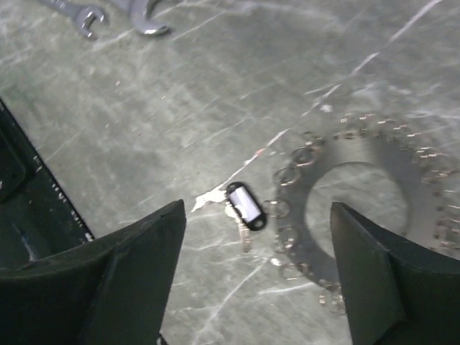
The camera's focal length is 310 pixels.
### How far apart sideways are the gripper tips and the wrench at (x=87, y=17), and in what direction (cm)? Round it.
left: 18 centimetres

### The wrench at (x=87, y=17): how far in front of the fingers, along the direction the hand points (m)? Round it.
0.24 metres

